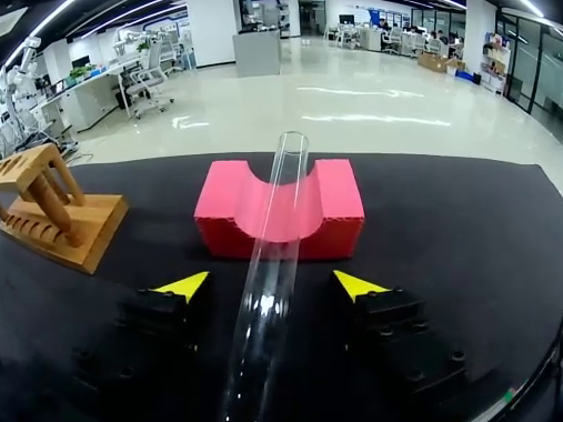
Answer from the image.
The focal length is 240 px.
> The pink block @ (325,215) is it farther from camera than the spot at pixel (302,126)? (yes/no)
No
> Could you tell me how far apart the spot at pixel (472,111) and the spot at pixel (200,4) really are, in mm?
About 5165 mm, straight-line.
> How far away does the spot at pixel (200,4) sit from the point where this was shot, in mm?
3024 mm, roughly.
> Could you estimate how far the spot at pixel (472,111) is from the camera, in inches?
92.9 in or so.
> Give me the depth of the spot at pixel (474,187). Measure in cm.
The camera is 16.6 cm from the spot at pixel (474,187).
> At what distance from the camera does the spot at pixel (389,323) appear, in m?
Around 0.070 m.
